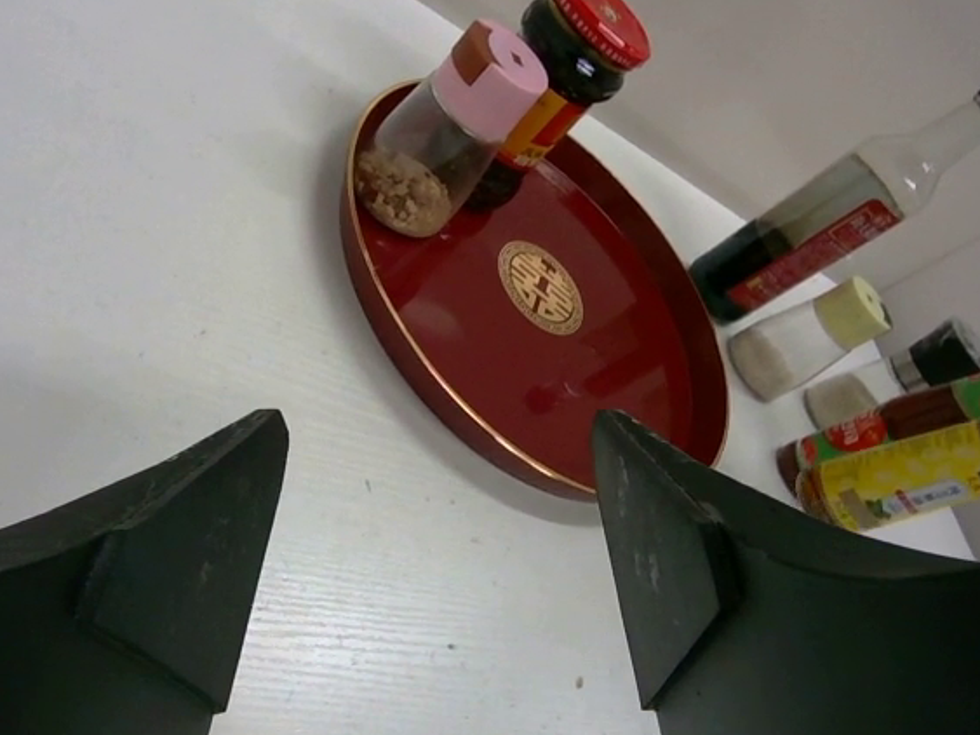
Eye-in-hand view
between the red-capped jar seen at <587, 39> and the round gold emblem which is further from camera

round gold emblem

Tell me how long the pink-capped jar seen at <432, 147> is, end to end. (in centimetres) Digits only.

11.6

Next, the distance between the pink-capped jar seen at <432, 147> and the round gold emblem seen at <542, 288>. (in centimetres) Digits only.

13.2

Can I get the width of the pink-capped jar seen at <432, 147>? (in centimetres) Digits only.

5.2

